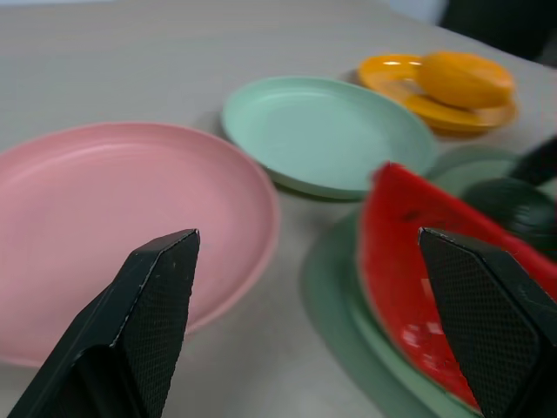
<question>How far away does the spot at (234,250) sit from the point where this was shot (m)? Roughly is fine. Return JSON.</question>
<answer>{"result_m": 0.21}</answer>
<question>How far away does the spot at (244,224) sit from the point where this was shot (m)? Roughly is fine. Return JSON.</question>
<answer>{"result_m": 0.23}</answer>
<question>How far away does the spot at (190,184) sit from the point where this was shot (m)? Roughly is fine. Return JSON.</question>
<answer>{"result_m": 0.25}</answer>
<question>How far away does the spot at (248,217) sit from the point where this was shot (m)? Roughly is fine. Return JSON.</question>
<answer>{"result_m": 0.23}</answer>
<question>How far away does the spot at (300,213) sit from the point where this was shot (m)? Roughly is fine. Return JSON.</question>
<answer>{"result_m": 0.25}</answer>
